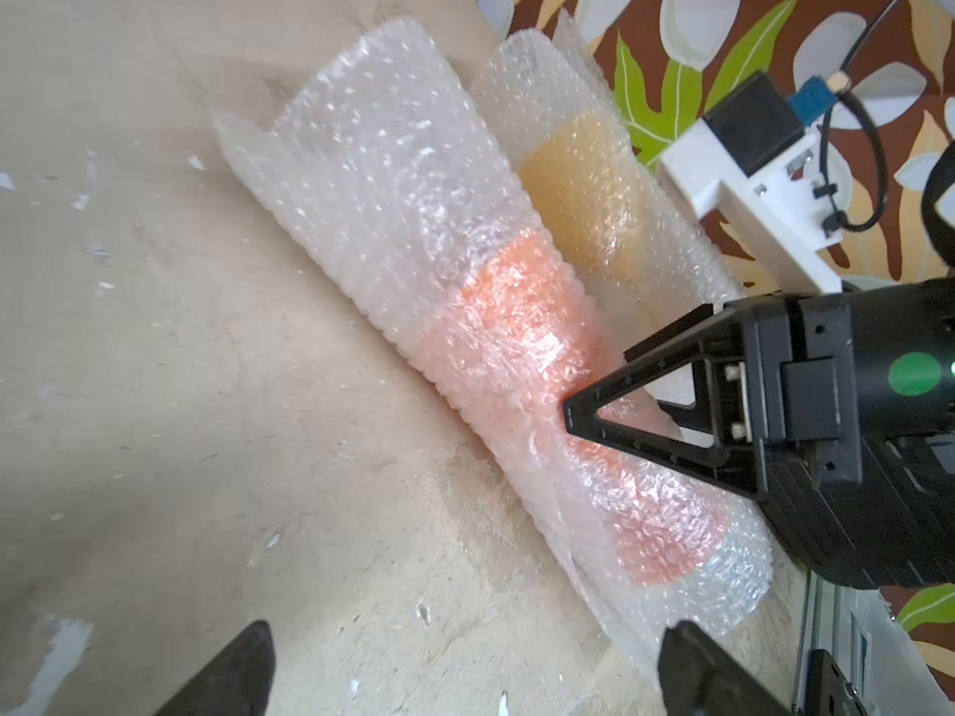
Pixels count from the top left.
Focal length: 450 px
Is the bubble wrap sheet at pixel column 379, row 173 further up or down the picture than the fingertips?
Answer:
In the picture, the bubble wrap sheet at pixel column 379, row 173 appears further up.
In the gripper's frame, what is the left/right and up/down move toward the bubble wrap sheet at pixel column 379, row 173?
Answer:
Go 1.5 in to the left and 3.2 in up.
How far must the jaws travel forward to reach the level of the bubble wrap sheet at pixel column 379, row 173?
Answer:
Something like 5.7 in.
